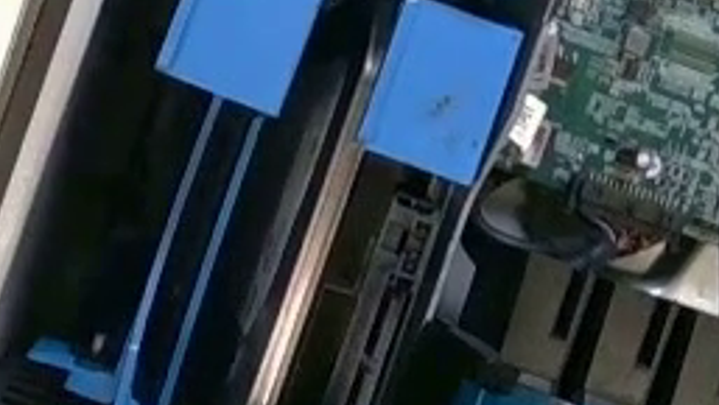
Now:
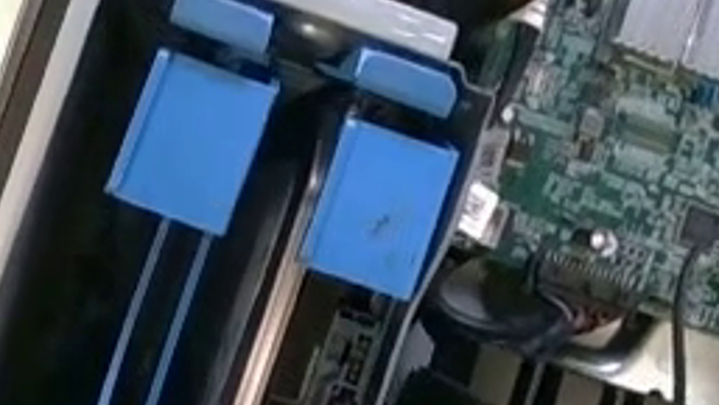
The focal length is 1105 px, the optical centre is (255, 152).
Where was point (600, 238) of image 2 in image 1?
[645, 158]
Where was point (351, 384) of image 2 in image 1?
[407, 273]
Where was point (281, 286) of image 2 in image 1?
[335, 172]
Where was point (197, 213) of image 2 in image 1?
[248, 94]
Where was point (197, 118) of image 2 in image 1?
out of view
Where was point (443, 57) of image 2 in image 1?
out of view
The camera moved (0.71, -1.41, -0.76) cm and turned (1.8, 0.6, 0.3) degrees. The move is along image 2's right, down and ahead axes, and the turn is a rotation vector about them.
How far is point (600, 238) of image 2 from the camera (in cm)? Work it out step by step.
In image 1: (645, 158)
Lens distortion: small
Corrected for the turn = (645, 158) rotated by (-1.8, -0.6, -0.3) degrees = (632, 191)
Parallax in y = 191 − 238 = -47 px
Pixels from centre = 191 − 152 = 39 px
Depth = (focal length × move down − pixels from centre × move ahead) / parallax = (1105 × (-1.41) − 39 × (-0.76)) / (-47) = (-1558.05 − (-29.64)) / (-47) = -1528.41 / (-47) = 32.5 cm
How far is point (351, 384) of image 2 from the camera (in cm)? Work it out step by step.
In image 1: (407, 273)
Lens distortion: small
Corrected for the turn = (407, 273) rotated by (-1.8, -0.6, -0.3) degrees = (397, 307)
Parallax in y = 307 − 384 = -77 px
Pixels from centre = 307 − 152 = 155 px
Depth = (focal length × move down − pixels from centre × move ahead) / parallax = (1105 × (-1.41) − 155 × (-0.76)) / (-77) = (-1558.05 − (-117.8)) / (-77) = -1440.25 / (-77) = 18.7 cm
